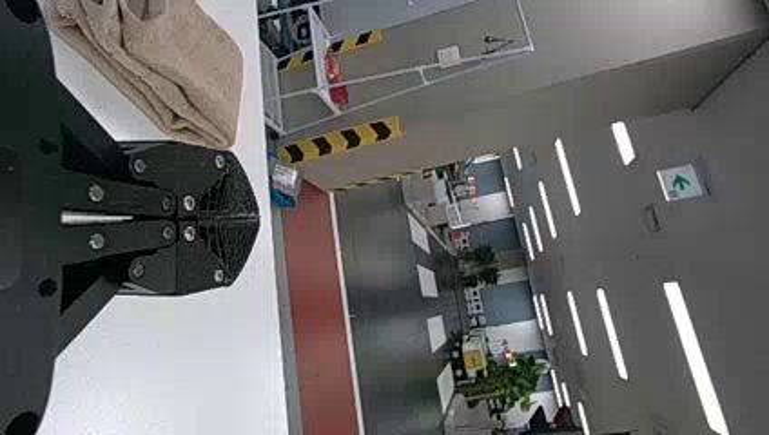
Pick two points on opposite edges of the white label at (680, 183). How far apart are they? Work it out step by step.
Physical span ≈ 22.8 cm
Edges: (676, 166), (684, 198)
Span in pixels = √((684 − 676)² + (198 − 166)²) = 33 px
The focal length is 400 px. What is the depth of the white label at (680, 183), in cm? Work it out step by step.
Depth = focal length × physical span / span in pixels = 400 × 22.8 / 33 = 276.4 cm
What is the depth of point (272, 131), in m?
2.470
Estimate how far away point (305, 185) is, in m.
2.860
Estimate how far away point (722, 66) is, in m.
2.214
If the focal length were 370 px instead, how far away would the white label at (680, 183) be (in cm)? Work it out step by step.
Depth = focal length × physical span / span in pixels = 370 × 22.8 / 33 = 255.6 cm
